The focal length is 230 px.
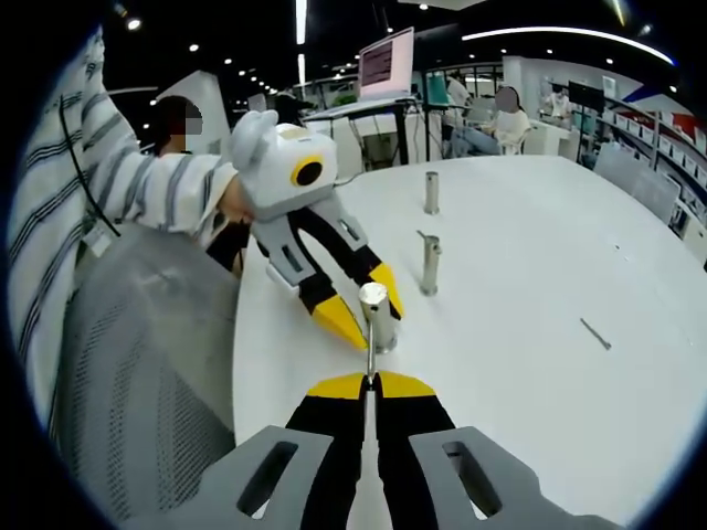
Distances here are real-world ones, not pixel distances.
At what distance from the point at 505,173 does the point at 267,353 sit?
2.003ft

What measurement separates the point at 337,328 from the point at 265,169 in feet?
0.407

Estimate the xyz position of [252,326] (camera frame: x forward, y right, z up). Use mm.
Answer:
(228, -122, -61)

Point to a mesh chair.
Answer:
(134,377)

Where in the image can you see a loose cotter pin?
(595, 332)

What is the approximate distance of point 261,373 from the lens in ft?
0.603

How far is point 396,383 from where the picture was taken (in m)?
0.097

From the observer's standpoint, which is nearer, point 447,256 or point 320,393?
point 320,393

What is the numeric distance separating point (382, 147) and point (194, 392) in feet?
7.783

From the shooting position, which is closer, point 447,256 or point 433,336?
point 433,336

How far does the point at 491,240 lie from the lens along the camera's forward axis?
0.283m

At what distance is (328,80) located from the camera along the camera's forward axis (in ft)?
13.119

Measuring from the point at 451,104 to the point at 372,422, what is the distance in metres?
1.936

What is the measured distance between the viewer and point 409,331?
20.2 centimetres

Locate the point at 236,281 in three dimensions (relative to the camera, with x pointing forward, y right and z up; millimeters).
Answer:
(292, -178, -15)

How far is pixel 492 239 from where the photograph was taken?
285 mm

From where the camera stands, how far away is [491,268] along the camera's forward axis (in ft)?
0.800

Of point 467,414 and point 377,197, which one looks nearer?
point 467,414

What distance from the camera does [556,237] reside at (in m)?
0.269
